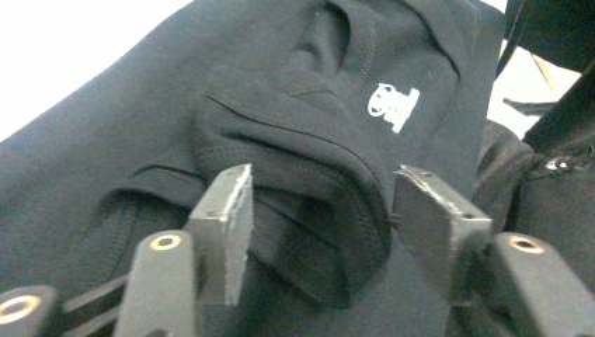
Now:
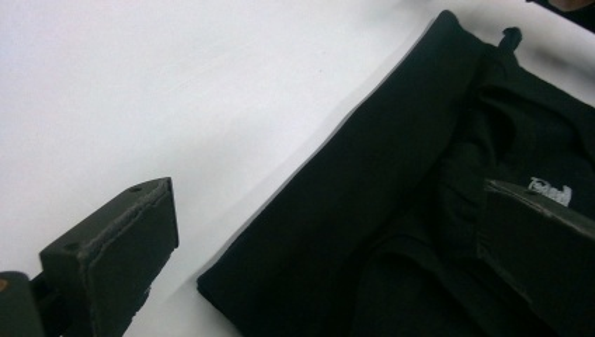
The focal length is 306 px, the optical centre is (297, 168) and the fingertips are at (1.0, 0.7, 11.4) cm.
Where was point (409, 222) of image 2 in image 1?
[173, 151]
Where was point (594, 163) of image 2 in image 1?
[451, 60]
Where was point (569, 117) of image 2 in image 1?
[413, 4]
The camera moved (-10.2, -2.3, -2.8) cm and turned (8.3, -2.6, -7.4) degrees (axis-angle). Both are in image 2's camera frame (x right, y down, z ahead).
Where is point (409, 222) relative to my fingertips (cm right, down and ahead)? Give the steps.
Same point in image 1: (173, 151)
Lens distortion: small
With the camera's turn undone = (173, 151) rotated by (-8.3, 2.6, 7.4) degrees = (189, 181)
Parallax in x = 189 - 409 = -220 px
Pixels from centre = 189 - 297 = -108 px
Depth = (focal length * move right - pixels from centre * move ahead) / parallax = (306 * (-10.2) - (-108) * (-2.8)) / (-220) = (-3121.2 - 302.4) / (-220) = -3423.6 / (-220) = 15.6 cm
Right of the camera = (x - centre x) * depth / focal length = (409 - 297) * 15.6 / 306 = 5.7 cm
Down from the camera = (y - centre y) * depth / focal length = (222 - 168) * 15.6 / 306 = 2.8 cm
Offset = (right, down, depth) - fingertips = (5.7, 2.8, 15.6) - (1.0, 0.7, 11.4) = (4.7, 2.1, 4.2) cm
Would closing now pinch that exact spot? no
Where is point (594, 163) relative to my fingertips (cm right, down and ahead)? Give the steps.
Same point in image 1: (451, 60)
Lens distortion: small
With the camera's turn undone = (451, 60) rotated by (-8.3, 2.6, 7.4) degrees = (473, 127)
Parallax in x = 473 - 594 = -121 px
Pixels from centre = 473 - 297 = 176 px
Depth = (focal length * move right - pixels from centre * move ahead) / parallax = (306 * (-10.2) - 176 * (-2.8)) / (-121) = (-3121.2 - (-492.8)) / (-121) = -2628.4 / (-121) = 21.7 cm
Right of the camera ≈ 21.3 cm
Down from the camera ≈ -0.4 cm
Offset = (right, down, depth) - fingertips = (21.3, -0.4, 21.7) - (1.0, 0.7, 11.4) = (20.3, -1.1, 10.3) cm
Would closing now pinch that exact spot? no
